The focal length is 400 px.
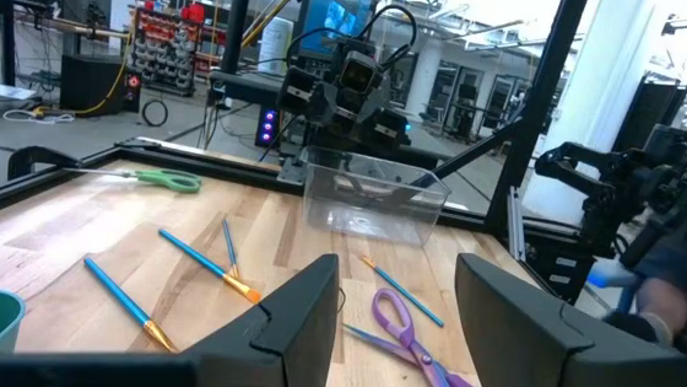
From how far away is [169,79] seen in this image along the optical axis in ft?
17.379

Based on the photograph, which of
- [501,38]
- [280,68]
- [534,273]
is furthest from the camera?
[501,38]

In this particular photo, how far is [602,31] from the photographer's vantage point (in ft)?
10.366

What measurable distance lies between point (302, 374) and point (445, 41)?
4851 mm

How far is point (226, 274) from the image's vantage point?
440mm

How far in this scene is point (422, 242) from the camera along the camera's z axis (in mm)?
631

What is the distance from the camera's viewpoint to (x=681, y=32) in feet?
11.505

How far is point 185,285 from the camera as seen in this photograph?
0.414m

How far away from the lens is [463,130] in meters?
4.592

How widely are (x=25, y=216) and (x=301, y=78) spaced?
14.69 inches

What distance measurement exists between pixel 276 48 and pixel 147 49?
176.44 inches

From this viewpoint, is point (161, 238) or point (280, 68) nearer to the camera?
point (161, 238)

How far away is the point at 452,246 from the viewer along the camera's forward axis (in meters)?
0.684

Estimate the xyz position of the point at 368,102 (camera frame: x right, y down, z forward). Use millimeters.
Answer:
(38, -134, 589)

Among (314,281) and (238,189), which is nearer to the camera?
(314,281)

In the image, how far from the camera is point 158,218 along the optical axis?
0.544 meters

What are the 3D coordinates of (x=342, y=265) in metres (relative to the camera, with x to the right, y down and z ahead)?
(0.000, 0.097, 0.530)

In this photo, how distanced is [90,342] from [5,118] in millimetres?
4389

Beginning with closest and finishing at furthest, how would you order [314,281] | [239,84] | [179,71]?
[314,281] < [239,84] < [179,71]

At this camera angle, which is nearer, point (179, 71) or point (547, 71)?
point (547, 71)

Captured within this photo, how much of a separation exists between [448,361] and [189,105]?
5.657m

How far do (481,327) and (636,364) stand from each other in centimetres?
4.4

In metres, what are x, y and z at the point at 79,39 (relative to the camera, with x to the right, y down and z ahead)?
(-2.980, -1.731, 4.626)
